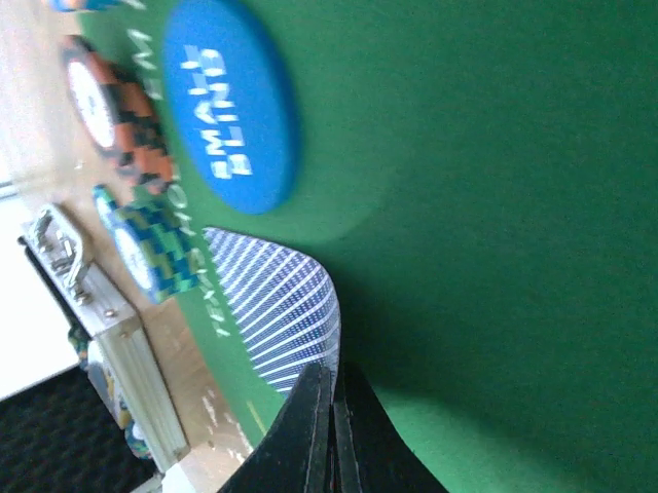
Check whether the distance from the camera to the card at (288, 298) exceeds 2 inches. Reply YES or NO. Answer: YES
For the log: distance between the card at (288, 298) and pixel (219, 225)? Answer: about 1.4 inches
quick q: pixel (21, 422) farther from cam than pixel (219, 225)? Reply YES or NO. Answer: YES
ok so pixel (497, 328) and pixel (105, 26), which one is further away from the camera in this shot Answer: pixel (105, 26)
